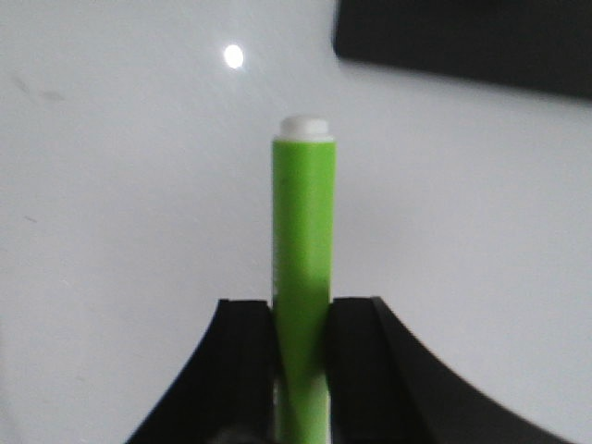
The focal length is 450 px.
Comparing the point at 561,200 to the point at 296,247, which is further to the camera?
the point at 561,200

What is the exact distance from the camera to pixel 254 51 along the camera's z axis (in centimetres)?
26.8

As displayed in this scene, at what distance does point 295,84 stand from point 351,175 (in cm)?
6.3

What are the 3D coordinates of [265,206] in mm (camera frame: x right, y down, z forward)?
(-16, -3, 254)

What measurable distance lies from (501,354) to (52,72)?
0.972 feet

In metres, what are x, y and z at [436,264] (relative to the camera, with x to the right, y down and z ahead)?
(0.077, 0.028, 0.245)

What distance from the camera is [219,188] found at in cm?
25.7

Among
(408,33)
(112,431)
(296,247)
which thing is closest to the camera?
(296,247)

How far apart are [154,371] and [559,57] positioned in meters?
0.280

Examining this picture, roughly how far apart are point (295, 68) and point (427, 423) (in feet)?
0.748

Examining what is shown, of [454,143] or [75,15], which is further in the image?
[75,15]

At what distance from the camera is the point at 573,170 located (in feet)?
0.817

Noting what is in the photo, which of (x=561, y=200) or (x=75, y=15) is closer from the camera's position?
(x=561, y=200)

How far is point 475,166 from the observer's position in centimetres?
25.2

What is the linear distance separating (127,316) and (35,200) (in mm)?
85

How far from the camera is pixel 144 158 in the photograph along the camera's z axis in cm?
26.1

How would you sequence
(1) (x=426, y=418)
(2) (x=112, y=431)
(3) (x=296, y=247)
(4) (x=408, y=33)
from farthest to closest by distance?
1. (4) (x=408, y=33)
2. (2) (x=112, y=431)
3. (3) (x=296, y=247)
4. (1) (x=426, y=418)

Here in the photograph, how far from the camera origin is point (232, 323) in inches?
3.93

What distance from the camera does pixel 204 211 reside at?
0.255m

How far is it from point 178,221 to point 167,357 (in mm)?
73

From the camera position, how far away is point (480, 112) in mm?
256

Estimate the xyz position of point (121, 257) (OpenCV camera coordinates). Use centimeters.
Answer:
(-9.5, 2.6, 25.3)

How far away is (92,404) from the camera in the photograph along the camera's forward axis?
0.241 m
